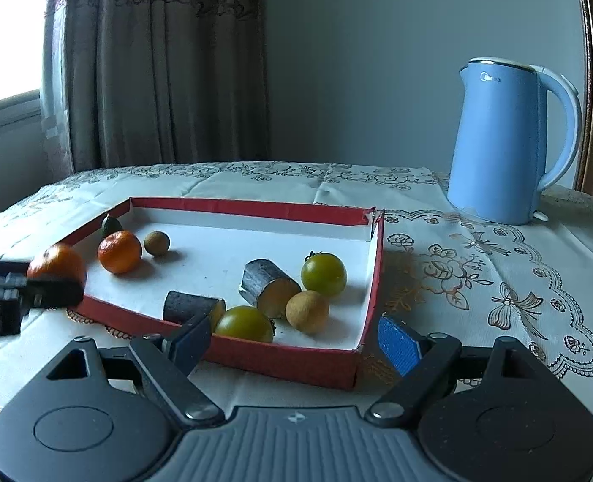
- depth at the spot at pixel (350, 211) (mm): 321
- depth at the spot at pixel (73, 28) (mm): 579
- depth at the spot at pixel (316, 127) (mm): 1233
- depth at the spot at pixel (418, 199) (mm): 454
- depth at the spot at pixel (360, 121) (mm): 1137
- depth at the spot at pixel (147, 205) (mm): 381
